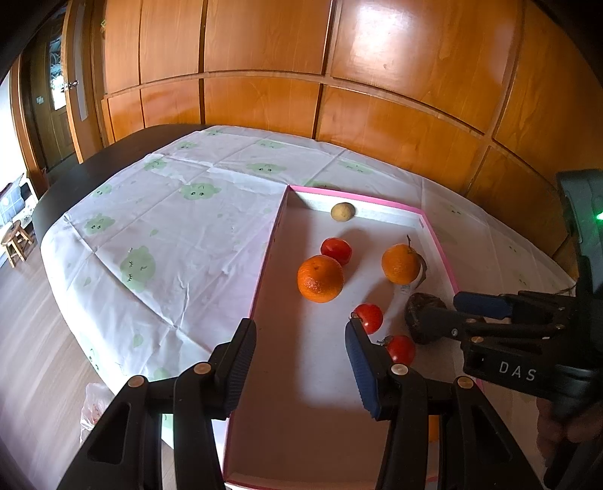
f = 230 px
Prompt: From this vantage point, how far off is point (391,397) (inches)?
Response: 2.6 in

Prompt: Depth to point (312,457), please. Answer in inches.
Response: 4.5 in

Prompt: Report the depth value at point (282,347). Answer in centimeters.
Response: 17.0 cm

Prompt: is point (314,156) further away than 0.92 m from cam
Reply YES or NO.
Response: NO

